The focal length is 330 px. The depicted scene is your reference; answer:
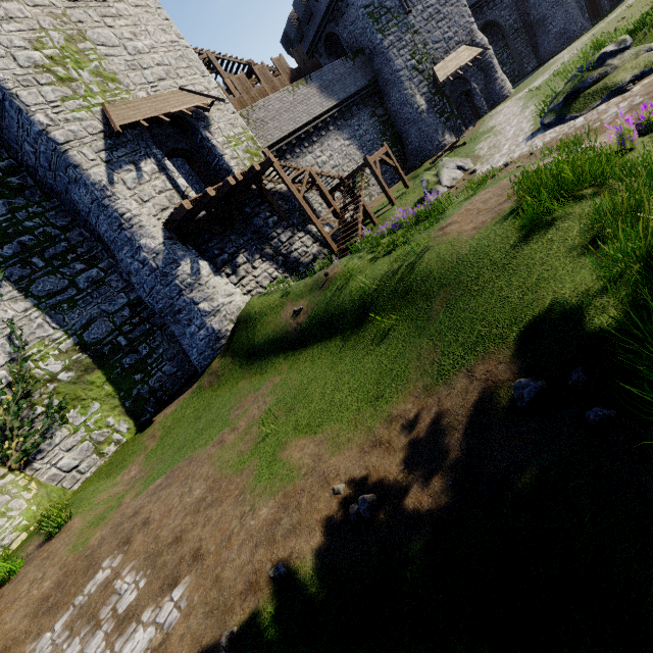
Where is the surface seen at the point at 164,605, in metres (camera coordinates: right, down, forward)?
(-2.42, 4.18, 4.89)

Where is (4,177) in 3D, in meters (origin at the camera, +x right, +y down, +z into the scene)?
(-12.81, -5.95, 12.99)

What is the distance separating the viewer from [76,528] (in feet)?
29.2

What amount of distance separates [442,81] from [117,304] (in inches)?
1162

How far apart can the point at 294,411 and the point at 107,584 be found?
4.74 meters

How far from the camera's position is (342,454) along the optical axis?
5406 millimetres

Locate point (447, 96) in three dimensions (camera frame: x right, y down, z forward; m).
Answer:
(10.40, -19.79, 28.08)

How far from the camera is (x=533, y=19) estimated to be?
33.0 meters

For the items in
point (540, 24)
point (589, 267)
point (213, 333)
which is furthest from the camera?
point (540, 24)

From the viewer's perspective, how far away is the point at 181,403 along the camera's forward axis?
1352 centimetres

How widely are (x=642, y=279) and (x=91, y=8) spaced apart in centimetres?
2144

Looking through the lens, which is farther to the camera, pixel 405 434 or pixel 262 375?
pixel 262 375

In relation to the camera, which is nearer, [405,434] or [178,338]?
[405,434]

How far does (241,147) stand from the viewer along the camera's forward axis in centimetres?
1783

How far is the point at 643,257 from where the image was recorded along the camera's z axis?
3.60 m

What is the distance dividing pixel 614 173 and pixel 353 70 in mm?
27987

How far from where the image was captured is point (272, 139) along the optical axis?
22.0 m

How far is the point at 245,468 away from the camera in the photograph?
699 cm

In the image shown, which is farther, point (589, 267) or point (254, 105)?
point (254, 105)

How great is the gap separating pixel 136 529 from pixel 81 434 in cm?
756

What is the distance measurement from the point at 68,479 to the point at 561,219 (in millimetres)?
16707

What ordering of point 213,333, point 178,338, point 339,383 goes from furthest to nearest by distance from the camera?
point 178,338 > point 213,333 > point 339,383

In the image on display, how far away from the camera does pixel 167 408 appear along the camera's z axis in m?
14.0
